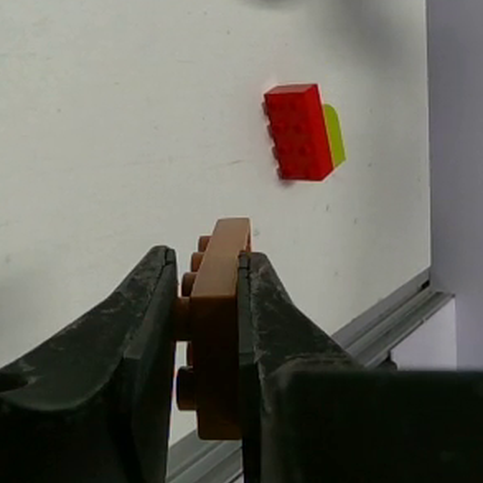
Planning a pinch grasp: is the red brick at pixel x=294, y=129 narrower than the 2 cm finger gap?
no
Depth reading at the orange brick at pixel x=215, y=343? Give it in centimeters.
12.4
Along whichever side is longest, how long is the red brick at pixel x=294, y=129? Give it in centimeters.
6.6
Determine the distance from the orange brick at pixel x=215, y=343 to the red brick at pixel x=294, y=129. Give it in centimeters.
31.9
